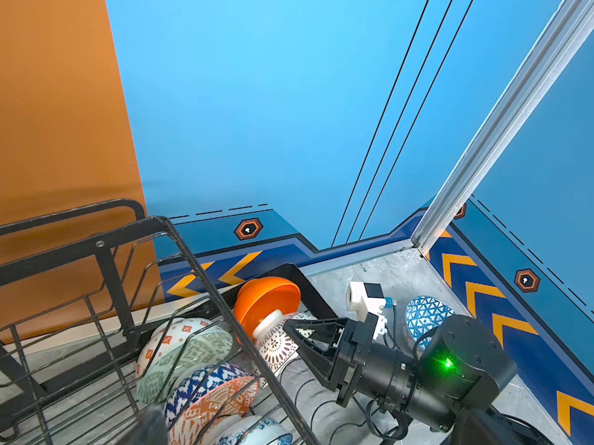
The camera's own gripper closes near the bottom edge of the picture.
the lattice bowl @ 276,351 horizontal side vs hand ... Left.
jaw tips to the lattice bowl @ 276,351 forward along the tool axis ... 0.215 m.
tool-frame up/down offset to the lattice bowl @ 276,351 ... Down 0.171 m.
